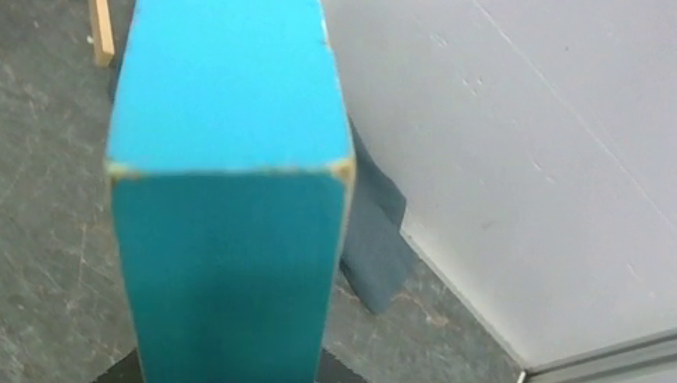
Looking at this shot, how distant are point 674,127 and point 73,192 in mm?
550

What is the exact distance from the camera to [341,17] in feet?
2.280

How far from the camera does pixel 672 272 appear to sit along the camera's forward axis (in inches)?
26.82

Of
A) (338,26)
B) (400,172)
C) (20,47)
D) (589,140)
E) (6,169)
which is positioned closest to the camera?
(6,169)

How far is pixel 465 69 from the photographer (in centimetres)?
66.7

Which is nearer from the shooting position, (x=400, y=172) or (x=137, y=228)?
(x=137, y=228)

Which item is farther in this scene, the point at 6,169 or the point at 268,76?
the point at 6,169

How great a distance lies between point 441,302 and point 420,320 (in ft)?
0.167

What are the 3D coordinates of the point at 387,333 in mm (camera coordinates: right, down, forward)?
(53, 157, 680)

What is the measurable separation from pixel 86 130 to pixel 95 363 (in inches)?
9.02

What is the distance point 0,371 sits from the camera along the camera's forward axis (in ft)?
1.363

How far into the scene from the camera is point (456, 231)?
76.7cm

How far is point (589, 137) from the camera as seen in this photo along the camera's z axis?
649 millimetres

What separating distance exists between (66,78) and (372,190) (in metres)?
0.360

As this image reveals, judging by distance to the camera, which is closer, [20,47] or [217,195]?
[217,195]

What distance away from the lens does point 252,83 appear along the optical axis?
0.068 metres

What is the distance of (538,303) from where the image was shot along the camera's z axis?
768 millimetres

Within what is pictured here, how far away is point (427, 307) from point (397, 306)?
1.88 inches

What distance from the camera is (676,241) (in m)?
0.665

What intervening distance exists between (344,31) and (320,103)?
0.657m

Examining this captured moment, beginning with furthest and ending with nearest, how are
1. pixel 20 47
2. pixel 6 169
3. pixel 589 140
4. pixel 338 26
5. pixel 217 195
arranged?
pixel 338 26 → pixel 589 140 → pixel 20 47 → pixel 6 169 → pixel 217 195

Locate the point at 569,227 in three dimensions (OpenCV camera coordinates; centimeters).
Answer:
(24.5, 4.1, 70.4)

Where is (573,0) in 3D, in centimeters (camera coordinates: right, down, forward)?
(20.4, -16.7, 59.7)
